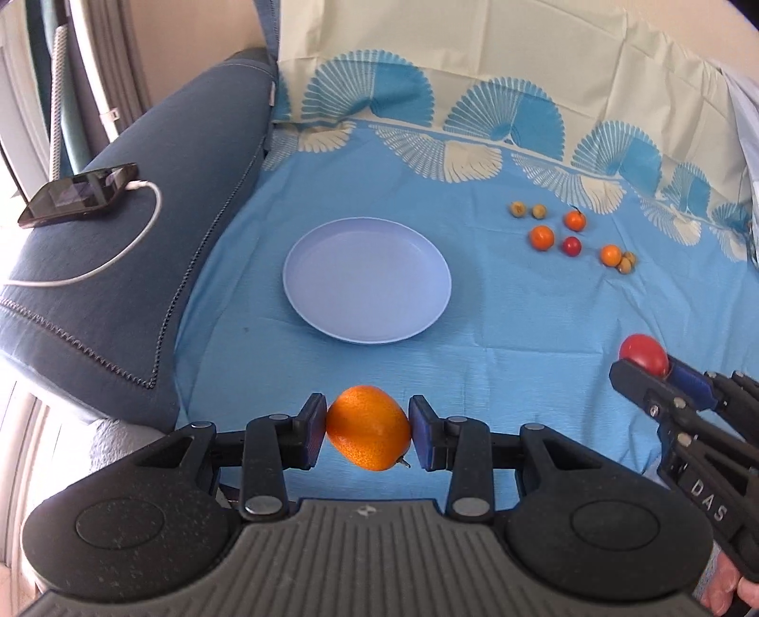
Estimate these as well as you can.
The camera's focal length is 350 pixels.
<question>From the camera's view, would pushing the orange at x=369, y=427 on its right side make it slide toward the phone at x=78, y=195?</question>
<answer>Yes</answer>
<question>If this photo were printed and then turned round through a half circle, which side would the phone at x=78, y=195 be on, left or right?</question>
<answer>Right</answer>
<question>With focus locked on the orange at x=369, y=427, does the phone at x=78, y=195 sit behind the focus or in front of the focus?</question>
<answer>Behind the focus</answer>
